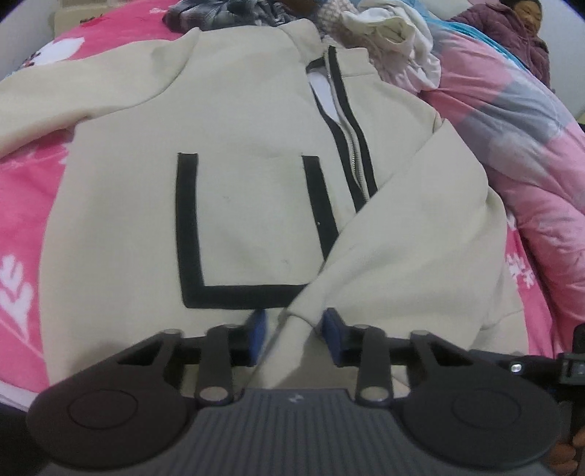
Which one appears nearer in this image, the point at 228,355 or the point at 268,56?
the point at 228,355

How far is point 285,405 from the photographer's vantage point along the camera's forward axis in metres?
0.059

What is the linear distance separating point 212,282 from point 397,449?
0.457ft

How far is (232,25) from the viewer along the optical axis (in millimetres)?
277

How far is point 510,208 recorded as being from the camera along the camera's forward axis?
1.310ft

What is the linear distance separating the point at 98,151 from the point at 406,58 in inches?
20.11

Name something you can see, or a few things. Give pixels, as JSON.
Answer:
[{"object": "pink bedspread", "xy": [26, 204]}]

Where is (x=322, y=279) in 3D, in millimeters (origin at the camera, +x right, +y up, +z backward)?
(16, -16, -156)

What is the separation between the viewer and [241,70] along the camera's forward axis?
0.253 metres

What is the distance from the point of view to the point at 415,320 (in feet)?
0.543

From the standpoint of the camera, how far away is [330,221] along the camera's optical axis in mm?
206

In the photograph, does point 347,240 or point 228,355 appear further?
point 347,240

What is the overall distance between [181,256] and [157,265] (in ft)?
0.053

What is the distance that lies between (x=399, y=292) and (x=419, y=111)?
1.136 feet

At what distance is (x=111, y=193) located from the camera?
0.150m

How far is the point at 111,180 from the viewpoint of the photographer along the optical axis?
0.152m

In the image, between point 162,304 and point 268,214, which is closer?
point 162,304

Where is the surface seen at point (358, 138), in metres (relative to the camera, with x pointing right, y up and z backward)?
(0.073, 0.129, -0.288)
